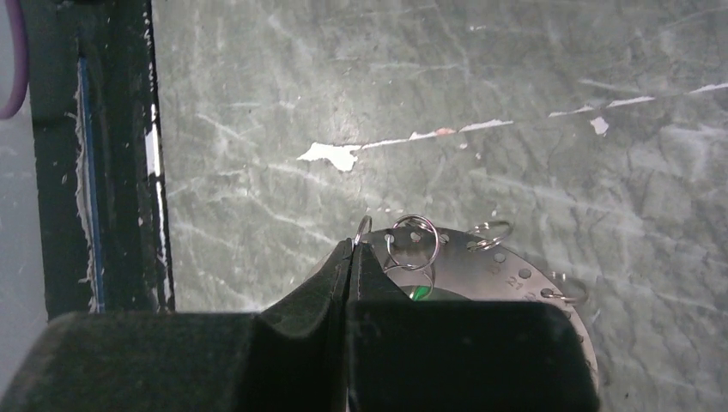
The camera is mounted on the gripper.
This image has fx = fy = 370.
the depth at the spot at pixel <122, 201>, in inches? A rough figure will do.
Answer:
Around 10 in.
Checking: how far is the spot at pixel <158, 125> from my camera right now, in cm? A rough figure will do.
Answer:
Somewhere near 25 cm.
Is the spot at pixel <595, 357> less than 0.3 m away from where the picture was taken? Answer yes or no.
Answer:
yes
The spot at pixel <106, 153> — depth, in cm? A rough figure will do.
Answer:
It's 26 cm away.
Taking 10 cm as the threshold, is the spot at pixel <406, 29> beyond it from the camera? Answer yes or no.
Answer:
yes
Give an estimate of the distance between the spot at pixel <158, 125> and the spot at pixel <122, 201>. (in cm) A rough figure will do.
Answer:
Roughly 6 cm in a straight line.
